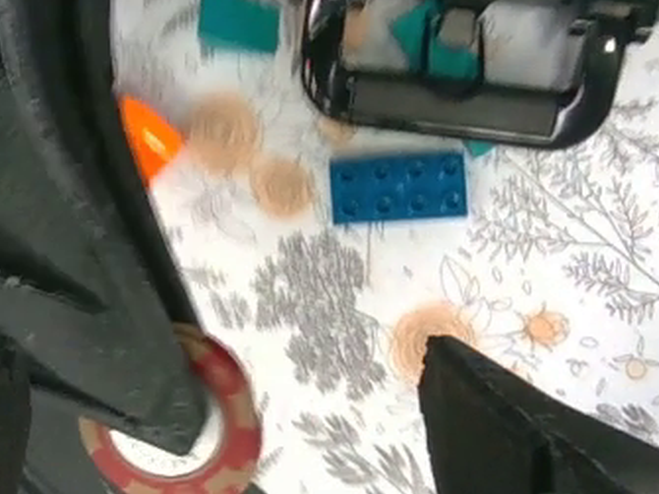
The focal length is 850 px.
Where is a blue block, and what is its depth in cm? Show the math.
Location: (402, 187)
Edges: (331, 192), (464, 183)
Size in pixels = √((464 − 331)² + (192 − 183)²) = 133 px
True size ≈ 6.3 cm
Distance = focal length × true size / size in pixels = 850 × 6.3 / 133 = 40.3 cm
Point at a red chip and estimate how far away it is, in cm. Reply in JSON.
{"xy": [193, 493], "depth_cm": 19.3}
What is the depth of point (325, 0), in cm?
36.8
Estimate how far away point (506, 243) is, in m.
0.410
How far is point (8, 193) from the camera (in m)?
0.173
